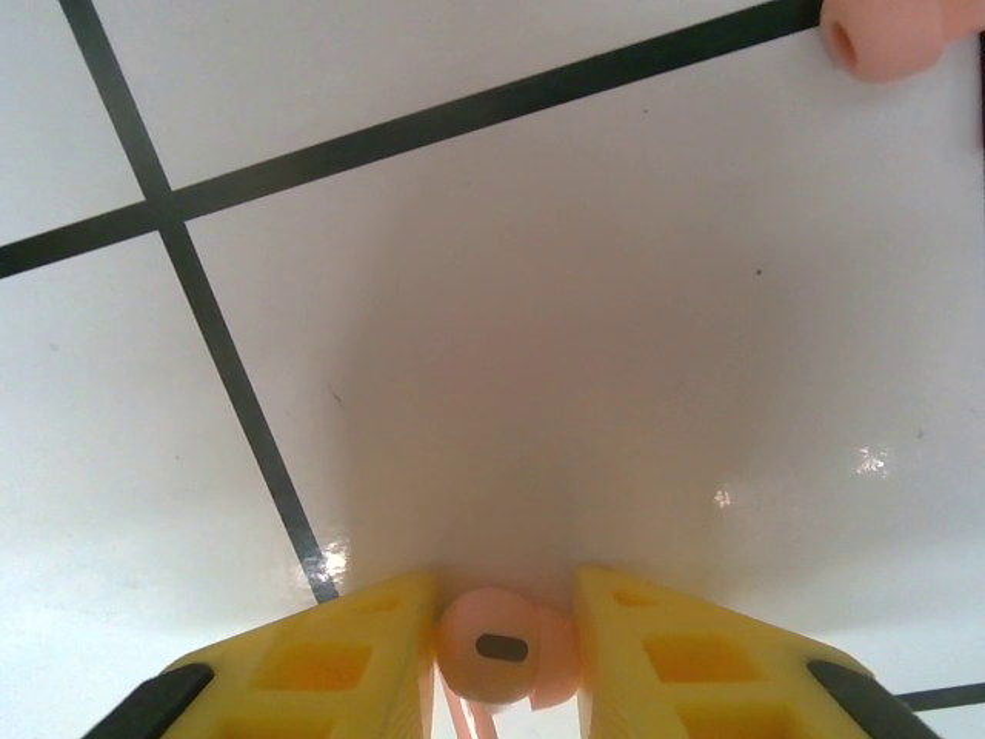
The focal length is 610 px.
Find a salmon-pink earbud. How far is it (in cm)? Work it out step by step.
Location: (504, 647)
Edge pixels: (504, 703), (511, 593)
Span in pixels = √((511 - 504)² + (703 - 593)²) = 110 px
Real span ≈ 1.5 cm
Distance = focal length × real span / span in pixels = 610 × 1.5 / 110 = 8.3 cm
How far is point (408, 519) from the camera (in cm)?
9.0
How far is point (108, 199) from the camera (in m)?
0.078
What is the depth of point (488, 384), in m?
0.083
